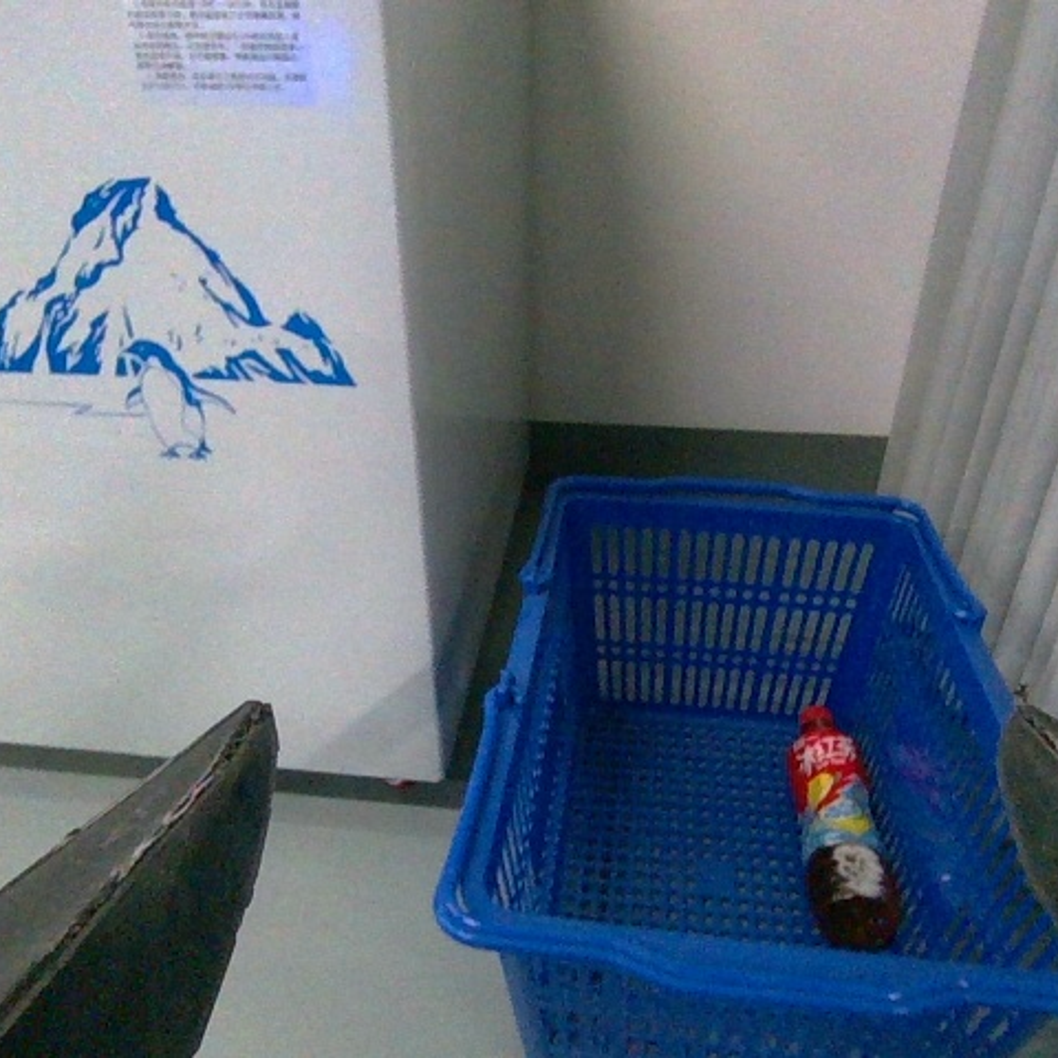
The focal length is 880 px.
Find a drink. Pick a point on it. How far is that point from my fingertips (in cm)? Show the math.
Where the fingertips would meet: pixel (627, 736), depth ~ 10.0 cm
Drink: pixel (838, 825), depth ~ 68.5 cm
Ahead = object depth - fingertip depth = 68.5 - 10.0 = 58.5 cm
Right of the fingertips ~ 21.1 cm
Down from the fingertips ~ 20.2 cm
Straight-line distance = sqrt(ahead**2 + right**2 + down**2) = sqrt(58.5**2 + 21.1**2 + 20.2**2) = 65.4 cm
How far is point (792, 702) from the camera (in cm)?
83.5
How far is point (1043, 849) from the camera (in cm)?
9.1
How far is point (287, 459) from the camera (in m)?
0.57
